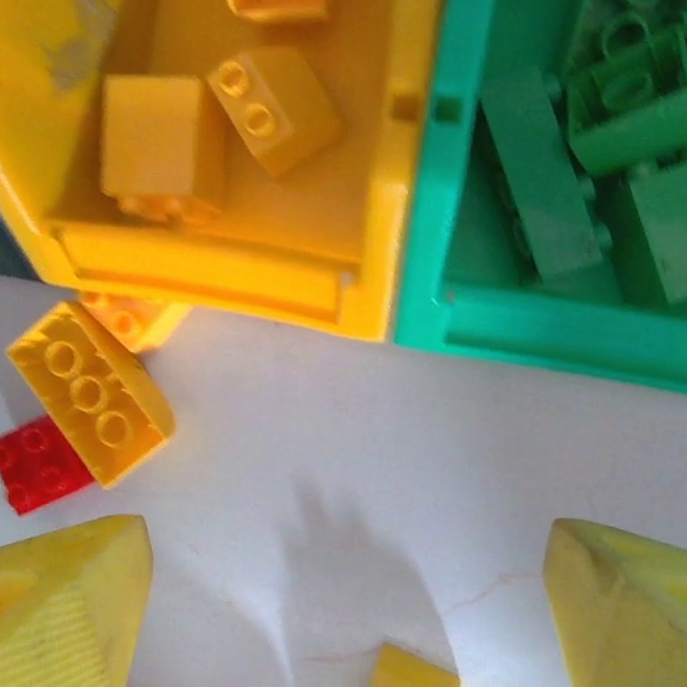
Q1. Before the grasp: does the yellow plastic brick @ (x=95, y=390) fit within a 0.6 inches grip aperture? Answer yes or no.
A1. no

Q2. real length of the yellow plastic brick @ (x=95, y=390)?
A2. 2.5 inches, roughly.

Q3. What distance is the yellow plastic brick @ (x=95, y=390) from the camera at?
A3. It's 8.1 inches away.

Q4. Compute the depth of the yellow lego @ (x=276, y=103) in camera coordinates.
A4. 7.0 inches.

